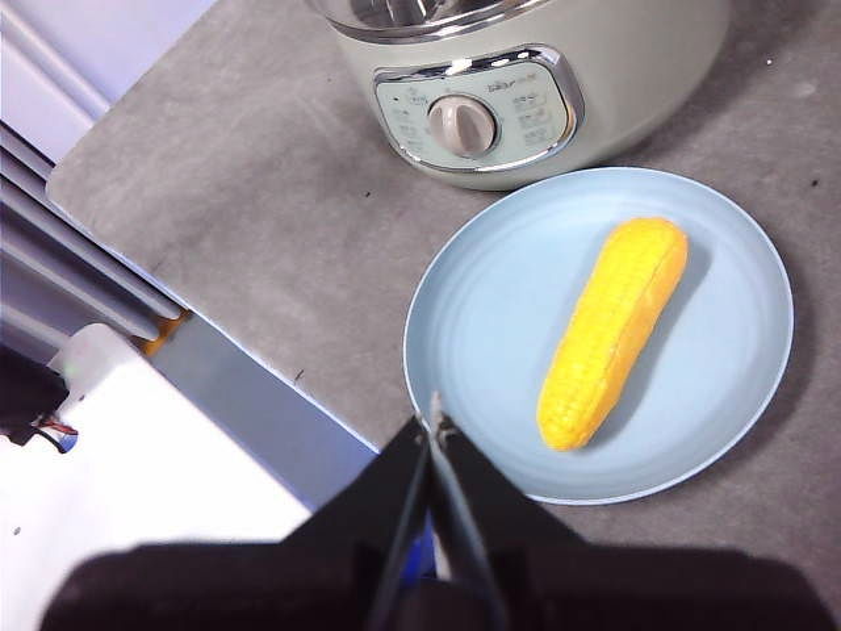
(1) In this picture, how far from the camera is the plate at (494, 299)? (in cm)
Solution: 36.3
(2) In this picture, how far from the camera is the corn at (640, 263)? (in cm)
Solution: 29.6
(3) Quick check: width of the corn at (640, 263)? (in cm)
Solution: 3.7
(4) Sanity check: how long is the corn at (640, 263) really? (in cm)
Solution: 12.9
